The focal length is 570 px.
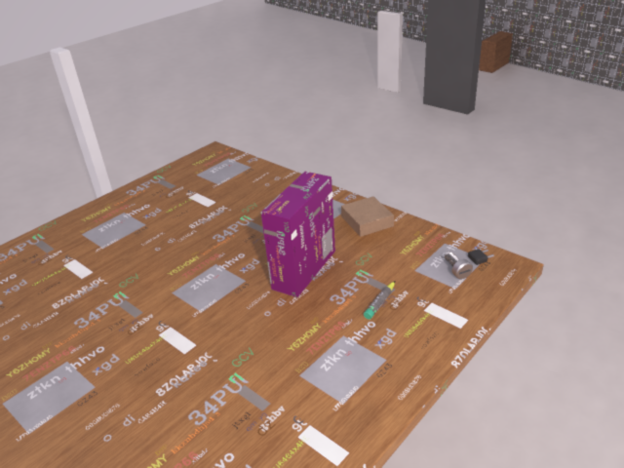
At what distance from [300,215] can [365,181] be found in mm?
1760

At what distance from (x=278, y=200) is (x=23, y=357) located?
1.741 ft

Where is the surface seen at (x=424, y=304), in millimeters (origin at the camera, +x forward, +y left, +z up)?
(1059, -209, -131)

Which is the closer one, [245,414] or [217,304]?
[245,414]

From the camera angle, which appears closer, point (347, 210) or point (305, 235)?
point (305, 235)

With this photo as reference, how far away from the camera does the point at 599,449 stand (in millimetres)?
1514

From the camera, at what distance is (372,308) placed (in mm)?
1036

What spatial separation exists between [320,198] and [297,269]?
5.57 inches

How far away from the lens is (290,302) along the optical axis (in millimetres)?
1087

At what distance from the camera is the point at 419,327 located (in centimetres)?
101.2

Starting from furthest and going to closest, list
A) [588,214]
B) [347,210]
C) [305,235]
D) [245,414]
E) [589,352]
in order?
[588,214] → [589,352] → [347,210] → [305,235] → [245,414]

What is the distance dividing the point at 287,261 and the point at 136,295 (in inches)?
12.63

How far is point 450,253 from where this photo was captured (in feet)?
3.73

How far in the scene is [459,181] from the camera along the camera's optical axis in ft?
8.85

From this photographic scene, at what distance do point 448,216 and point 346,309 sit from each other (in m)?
1.51

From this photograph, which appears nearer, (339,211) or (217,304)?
(217,304)

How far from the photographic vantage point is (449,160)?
2.88 m

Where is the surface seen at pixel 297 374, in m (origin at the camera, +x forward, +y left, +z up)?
(0.940, 0.023, -0.232)

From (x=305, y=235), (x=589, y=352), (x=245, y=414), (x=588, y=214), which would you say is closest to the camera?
(x=245, y=414)

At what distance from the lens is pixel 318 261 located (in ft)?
3.75

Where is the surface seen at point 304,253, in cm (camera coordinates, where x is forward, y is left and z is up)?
(107.8, 1.4, -3.6)

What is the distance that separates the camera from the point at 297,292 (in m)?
1.09

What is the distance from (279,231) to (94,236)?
1.752 ft
